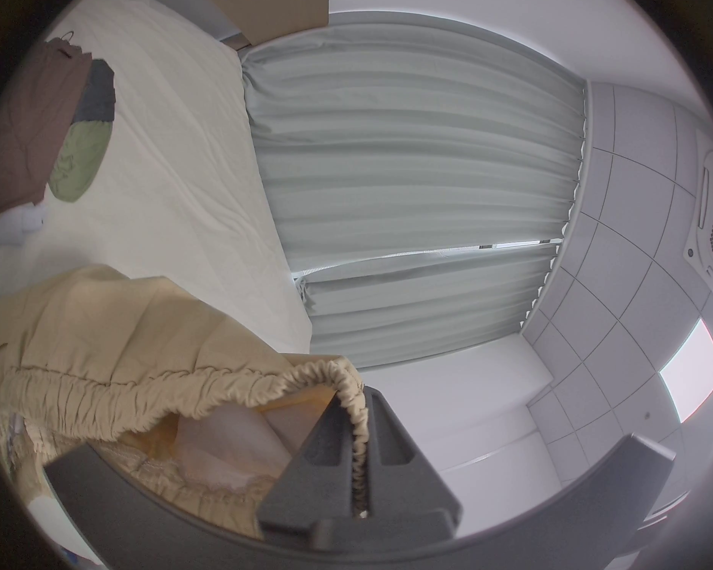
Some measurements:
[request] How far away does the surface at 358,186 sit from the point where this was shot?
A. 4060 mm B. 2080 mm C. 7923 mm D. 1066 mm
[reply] D
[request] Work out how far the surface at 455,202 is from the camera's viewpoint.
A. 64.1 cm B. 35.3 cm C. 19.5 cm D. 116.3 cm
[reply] D
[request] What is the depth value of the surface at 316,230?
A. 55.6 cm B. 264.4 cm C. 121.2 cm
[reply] C
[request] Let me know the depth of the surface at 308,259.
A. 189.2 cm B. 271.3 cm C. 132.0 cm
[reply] C
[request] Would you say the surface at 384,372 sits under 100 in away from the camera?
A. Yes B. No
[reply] A
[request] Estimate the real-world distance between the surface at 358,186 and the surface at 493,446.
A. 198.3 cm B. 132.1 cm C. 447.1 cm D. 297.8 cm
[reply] D
